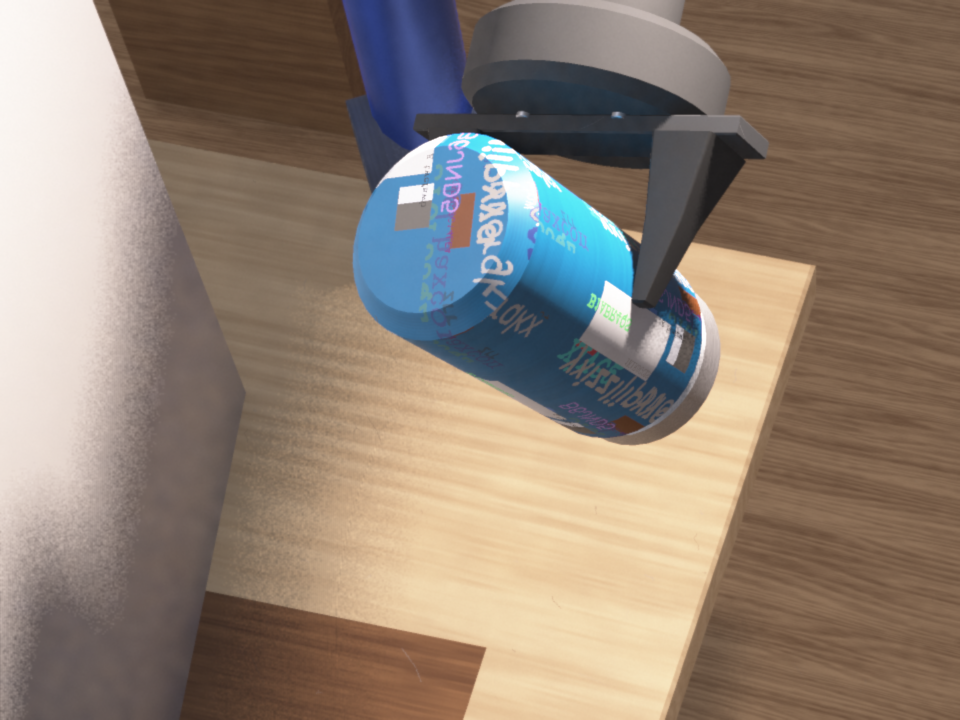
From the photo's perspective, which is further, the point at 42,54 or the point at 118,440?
the point at 118,440

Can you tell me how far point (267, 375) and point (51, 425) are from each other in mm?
279

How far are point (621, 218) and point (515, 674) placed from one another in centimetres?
140.6

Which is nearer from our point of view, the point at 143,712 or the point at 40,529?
the point at 40,529

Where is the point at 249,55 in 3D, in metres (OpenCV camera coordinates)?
(-0.264, -0.349, 2.399)

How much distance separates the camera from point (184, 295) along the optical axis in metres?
0.982

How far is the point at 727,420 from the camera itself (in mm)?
1034

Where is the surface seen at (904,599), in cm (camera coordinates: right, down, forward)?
(40.7, 23.0, 200.7)

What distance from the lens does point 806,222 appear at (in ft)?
7.525

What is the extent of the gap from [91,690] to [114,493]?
0.275 feet

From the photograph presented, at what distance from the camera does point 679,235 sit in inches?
23.94

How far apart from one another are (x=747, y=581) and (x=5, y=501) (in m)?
1.352

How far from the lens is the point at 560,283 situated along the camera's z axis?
578 millimetres

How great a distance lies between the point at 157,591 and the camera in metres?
0.945

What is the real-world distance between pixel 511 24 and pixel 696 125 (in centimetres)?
6.2

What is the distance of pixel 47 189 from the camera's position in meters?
0.812

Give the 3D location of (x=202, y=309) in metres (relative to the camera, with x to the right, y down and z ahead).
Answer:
(-0.134, -0.024, 1.010)

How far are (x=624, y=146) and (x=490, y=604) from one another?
0.404 m

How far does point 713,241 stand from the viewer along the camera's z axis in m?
2.296

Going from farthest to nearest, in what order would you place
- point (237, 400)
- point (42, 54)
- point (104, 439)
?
point (237, 400) > point (104, 439) > point (42, 54)

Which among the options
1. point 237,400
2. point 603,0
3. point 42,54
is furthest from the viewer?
point 237,400

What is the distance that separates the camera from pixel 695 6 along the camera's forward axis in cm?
251.0
